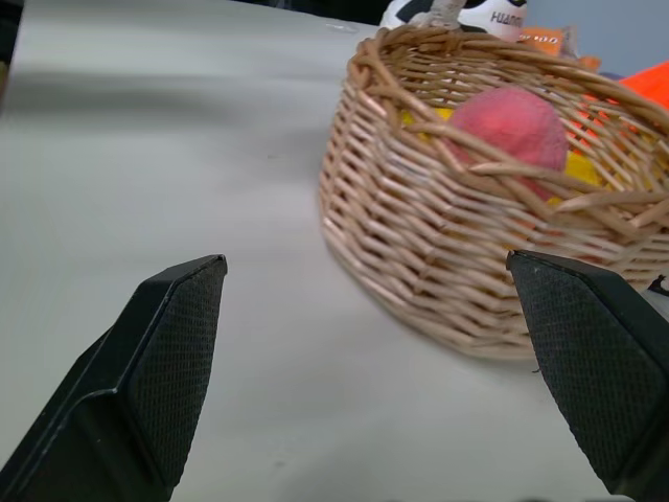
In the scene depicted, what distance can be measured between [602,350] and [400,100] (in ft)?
0.39

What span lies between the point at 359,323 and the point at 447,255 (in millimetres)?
57

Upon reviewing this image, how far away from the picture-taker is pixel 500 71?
0.956ft

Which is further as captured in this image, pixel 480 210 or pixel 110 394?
pixel 480 210

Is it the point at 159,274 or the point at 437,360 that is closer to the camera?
the point at 159,274

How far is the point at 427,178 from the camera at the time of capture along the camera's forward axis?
0.16 metres

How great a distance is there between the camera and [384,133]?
0.17m

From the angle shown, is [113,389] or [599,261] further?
[599,261]

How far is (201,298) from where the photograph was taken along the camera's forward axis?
0.08 m

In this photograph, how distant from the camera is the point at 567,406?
0.259 ft

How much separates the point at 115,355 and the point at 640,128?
302 millimetres

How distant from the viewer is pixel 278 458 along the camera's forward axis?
0.470ft

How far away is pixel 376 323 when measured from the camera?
0.662ft

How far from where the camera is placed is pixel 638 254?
14.8 cm

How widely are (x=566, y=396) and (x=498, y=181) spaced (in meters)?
0.08

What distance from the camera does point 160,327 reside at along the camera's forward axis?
0.07 meters

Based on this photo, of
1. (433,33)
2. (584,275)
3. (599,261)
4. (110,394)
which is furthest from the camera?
(433,33)

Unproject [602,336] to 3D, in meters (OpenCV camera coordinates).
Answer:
(0.046, 0.015, 0.069)

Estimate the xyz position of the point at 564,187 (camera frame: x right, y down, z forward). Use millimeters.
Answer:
(79, -21, 137)

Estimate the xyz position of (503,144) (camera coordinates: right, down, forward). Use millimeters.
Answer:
(74, -44, 175)

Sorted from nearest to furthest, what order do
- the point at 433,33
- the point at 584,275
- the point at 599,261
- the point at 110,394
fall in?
1. the point at 110,394
2. the point at 584,275
3. the point at 599,261
4. the point at 433,33

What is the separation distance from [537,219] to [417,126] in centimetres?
5.4
